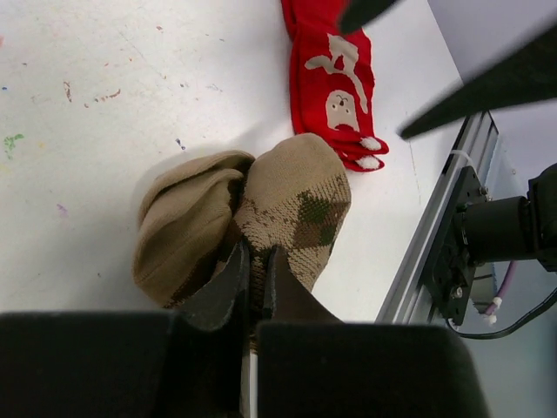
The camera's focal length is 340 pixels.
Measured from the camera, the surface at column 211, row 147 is 185 mm away.
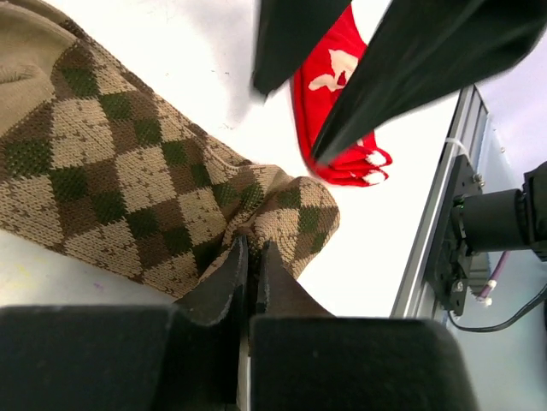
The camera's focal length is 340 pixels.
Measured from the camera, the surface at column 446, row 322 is 323 mm away.
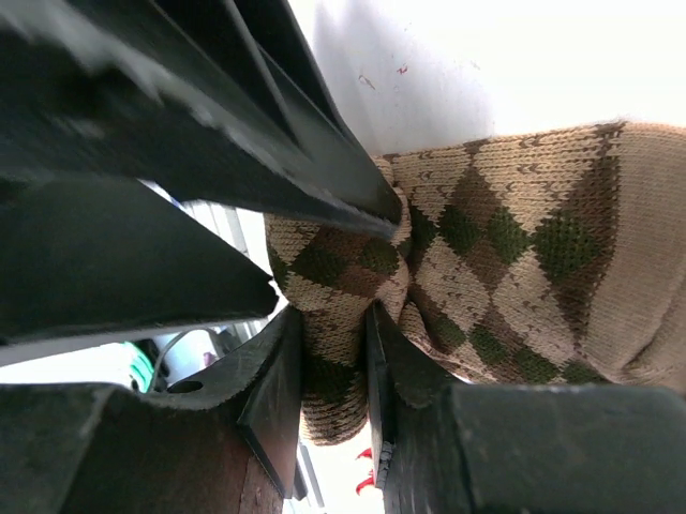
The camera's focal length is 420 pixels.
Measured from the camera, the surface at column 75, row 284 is 92 mm away.
